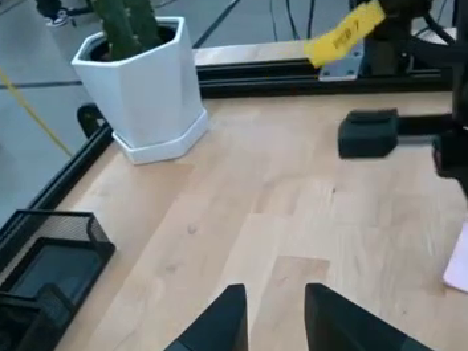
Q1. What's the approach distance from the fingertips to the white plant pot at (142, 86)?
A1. 40.6 cm

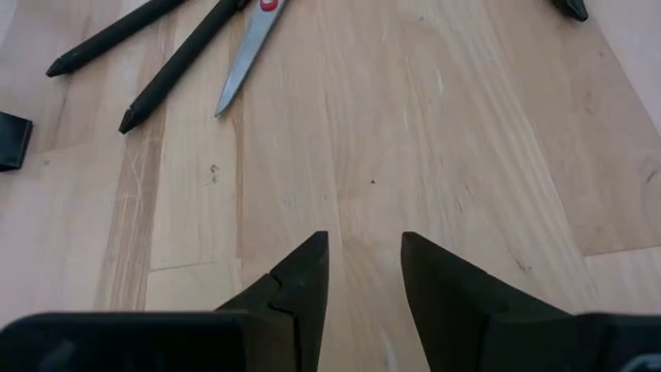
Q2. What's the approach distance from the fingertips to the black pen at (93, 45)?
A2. 13.7 cm

